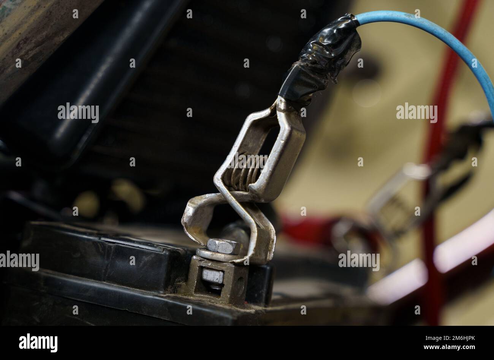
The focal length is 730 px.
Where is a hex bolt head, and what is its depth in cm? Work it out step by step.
Pixel: (224, 246)
Opposite edges: (207, 243), (239, 249)
Size in pixels = √((239 − 207)² + (249 − 243)²) = 33 px
Actual size ≈ 1.0 cm
Distance = focal length × actual size ÷ size in pixels = 730 × 1.0 ÷ 33 = 22.1 cm
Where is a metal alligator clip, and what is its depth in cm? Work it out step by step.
Pixel: (250, 183)
Opposite edges: (214, 259), (288, 103)
Size in pixels = √((288 − 214)² + (259 − 103)²) = 173 px
Actual size ≈ 5.6 cm
Distance = focal length × actual size ÷ size in pixels = 730 × 5.6 ÷ 173 = 23.6 cm
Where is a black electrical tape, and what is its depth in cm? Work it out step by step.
Pixel: (321, 60)
Opposite edges: (288, 100), (356, 19)
Size in pixels = √((356 − 288)² + (100 − 19)²) = 106 px
Actual size ≈ 3.3 cm
Distance = focal length × actual size ÷ size in pixels = 730 × 3.3 ÷ 106 = 22.7 cm
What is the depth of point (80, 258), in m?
0.246
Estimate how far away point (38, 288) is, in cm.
24.9
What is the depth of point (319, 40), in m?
0.231
